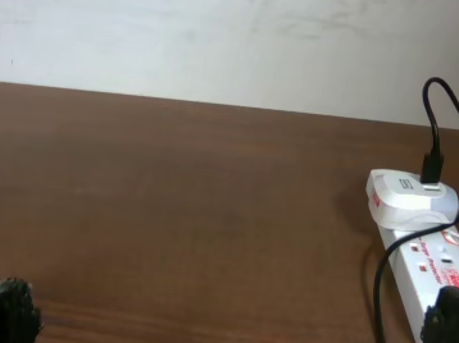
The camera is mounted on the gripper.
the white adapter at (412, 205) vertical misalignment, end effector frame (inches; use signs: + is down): 4.5
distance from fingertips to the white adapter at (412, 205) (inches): 11.5
